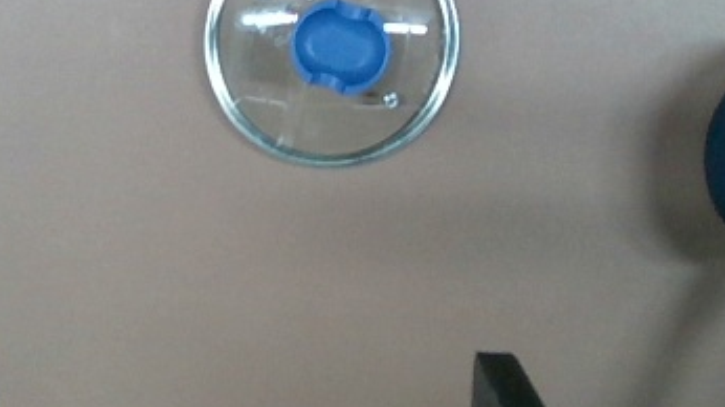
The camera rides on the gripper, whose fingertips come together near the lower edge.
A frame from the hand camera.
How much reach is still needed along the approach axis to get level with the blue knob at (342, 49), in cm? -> ~34.8 cm
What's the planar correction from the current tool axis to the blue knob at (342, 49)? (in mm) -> right 45 mm and up 58 mm
